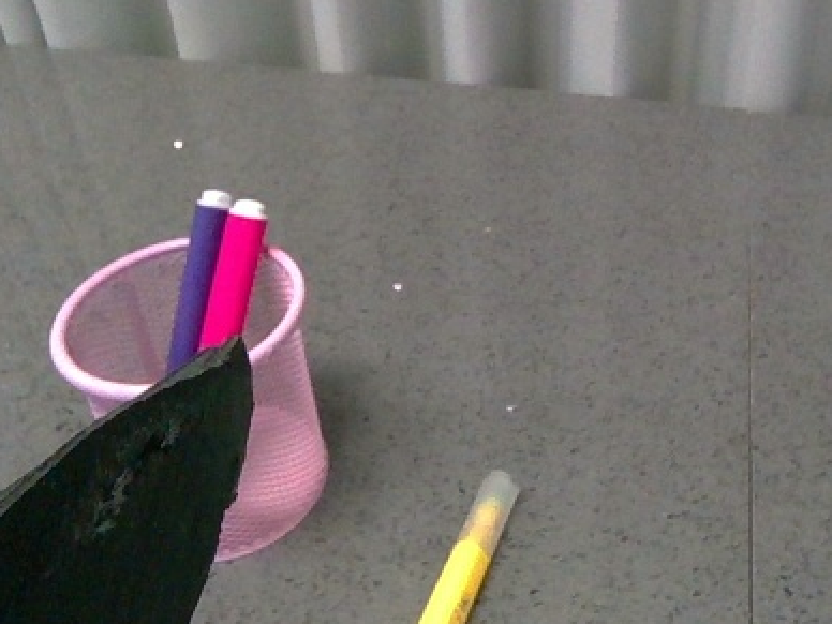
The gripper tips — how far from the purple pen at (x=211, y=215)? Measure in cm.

25.7 cm.

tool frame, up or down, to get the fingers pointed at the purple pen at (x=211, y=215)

Down.

